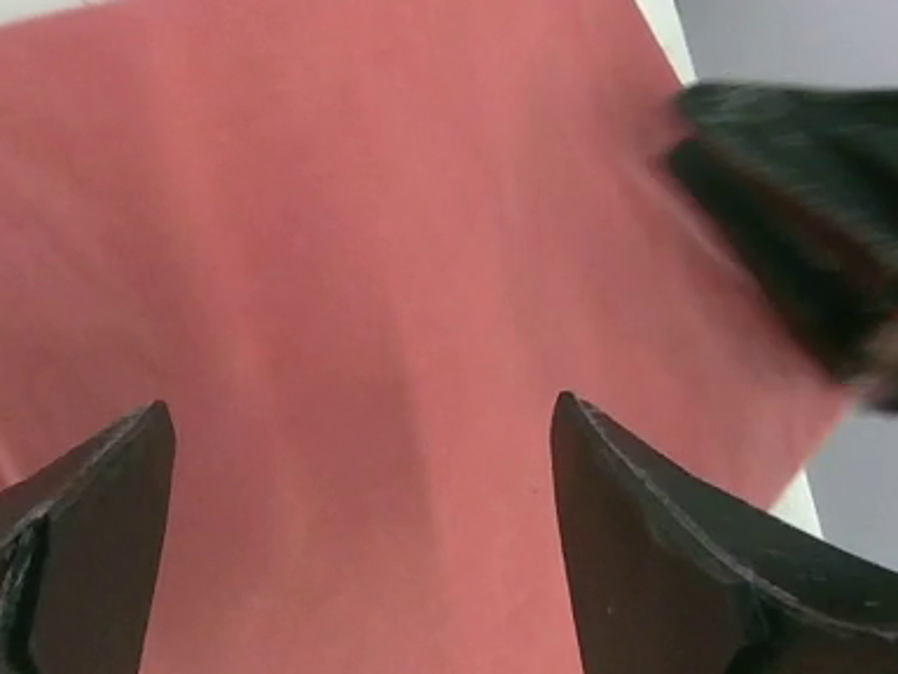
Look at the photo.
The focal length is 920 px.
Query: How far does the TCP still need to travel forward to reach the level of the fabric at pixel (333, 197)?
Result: About 10 cm, forward only.
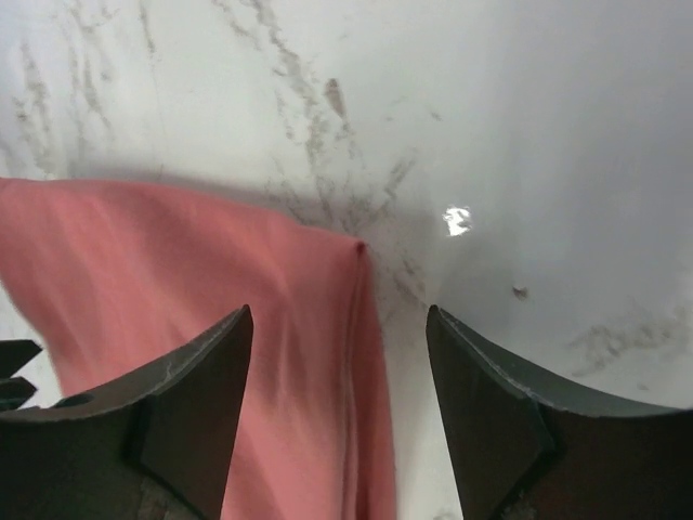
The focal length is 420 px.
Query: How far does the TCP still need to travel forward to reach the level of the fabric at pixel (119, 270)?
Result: About 6 cm, forward only.
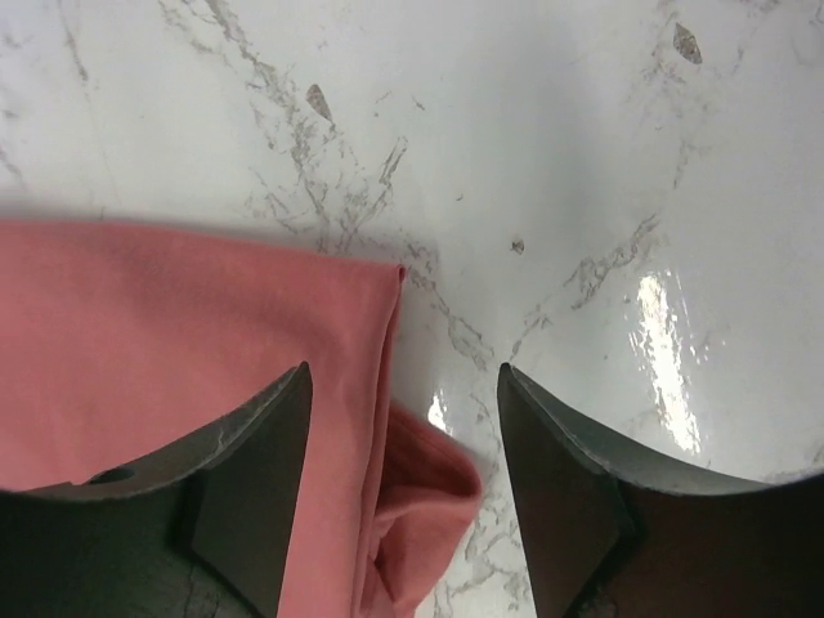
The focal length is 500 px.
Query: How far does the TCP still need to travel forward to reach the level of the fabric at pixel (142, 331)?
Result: About 4 cm, forward only.
